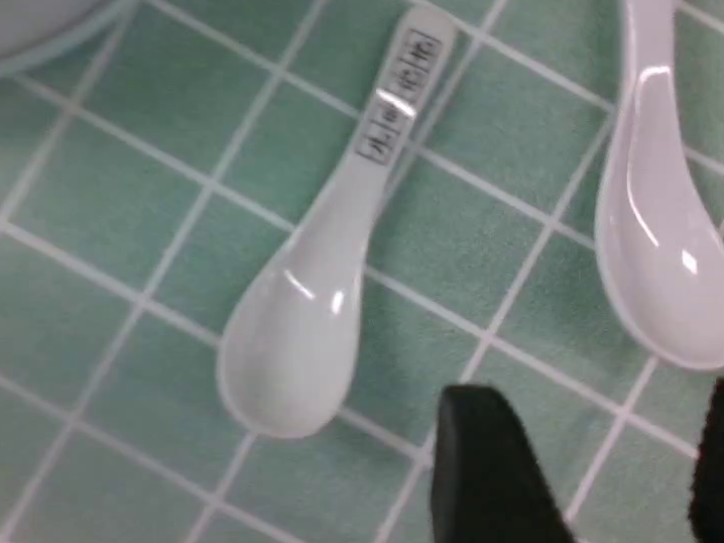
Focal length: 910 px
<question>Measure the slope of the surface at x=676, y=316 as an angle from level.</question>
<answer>Roughly 18°.</answer>
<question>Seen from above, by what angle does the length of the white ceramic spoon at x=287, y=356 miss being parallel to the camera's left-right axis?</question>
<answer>Roughly 70°.</answer>
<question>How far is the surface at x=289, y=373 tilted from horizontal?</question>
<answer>Roughly 22°.</answer>
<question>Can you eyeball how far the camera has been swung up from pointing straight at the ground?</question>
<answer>Roughly 10°.</answer>
